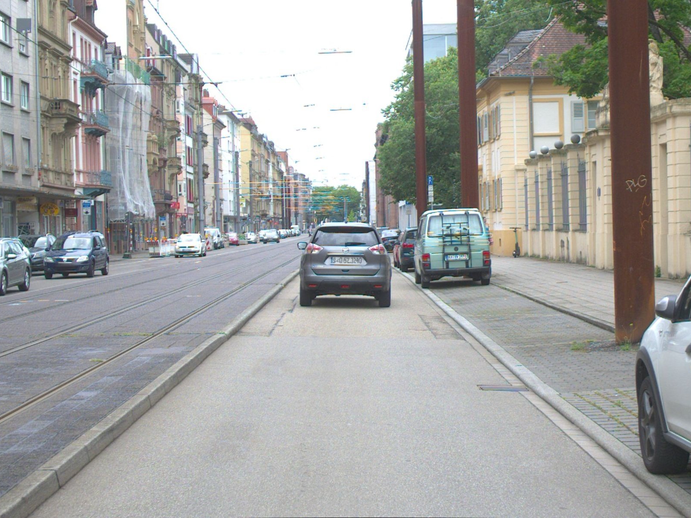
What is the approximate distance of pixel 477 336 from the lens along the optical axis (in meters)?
21.9

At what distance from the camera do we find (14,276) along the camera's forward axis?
3781 centimetres

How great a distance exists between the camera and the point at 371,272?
93.0 feet

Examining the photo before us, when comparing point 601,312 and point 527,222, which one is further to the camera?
point 527,222

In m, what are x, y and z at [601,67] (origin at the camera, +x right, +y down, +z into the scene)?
(7.82, -5.81, 45.05)

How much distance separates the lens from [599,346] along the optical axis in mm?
18744

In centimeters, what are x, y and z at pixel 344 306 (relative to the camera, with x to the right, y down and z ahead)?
(-1, 93, 2929)

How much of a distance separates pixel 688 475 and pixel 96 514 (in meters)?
3.65

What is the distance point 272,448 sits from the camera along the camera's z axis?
10.5 metres

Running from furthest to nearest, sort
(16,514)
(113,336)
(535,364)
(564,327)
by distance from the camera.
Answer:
(564,327) > (113,336) > (535,364) > (16,514)

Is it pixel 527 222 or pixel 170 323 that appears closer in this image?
pixel 170 323

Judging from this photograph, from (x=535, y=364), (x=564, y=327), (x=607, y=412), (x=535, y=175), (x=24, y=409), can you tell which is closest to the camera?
(x=24, y=409)

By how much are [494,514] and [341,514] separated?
838mm

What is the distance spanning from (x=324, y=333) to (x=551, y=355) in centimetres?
477

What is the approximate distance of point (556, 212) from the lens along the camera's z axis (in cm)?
5583

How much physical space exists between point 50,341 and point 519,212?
46011 millimetres

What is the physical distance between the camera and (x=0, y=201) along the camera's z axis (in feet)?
221

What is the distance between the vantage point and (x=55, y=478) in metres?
8.40

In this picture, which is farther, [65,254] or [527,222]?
[527,222]

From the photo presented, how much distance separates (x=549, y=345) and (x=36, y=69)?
198 feet

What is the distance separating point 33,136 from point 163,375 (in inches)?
2475

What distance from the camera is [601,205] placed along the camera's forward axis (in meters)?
44.3

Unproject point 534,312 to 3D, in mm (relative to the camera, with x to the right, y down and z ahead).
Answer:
(3326, 932, 26037)
